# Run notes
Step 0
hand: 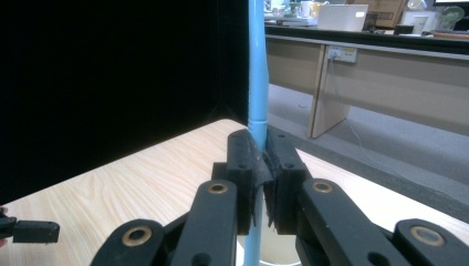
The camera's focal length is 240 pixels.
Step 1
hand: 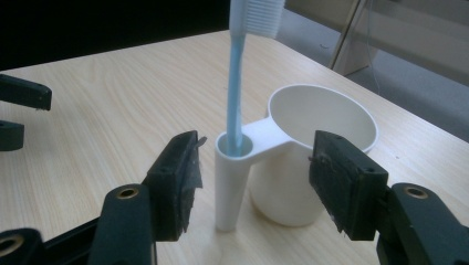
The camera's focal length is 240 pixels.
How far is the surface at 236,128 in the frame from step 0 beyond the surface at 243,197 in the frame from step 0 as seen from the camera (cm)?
52 centimeters
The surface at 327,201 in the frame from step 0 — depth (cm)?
6 centimeters
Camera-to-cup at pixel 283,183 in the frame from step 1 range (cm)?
17 centimeters
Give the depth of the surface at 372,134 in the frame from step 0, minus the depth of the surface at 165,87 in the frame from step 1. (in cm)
197 centimeters
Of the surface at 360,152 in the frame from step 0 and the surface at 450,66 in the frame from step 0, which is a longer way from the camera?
the surface at 360,152 in the frame from step 0
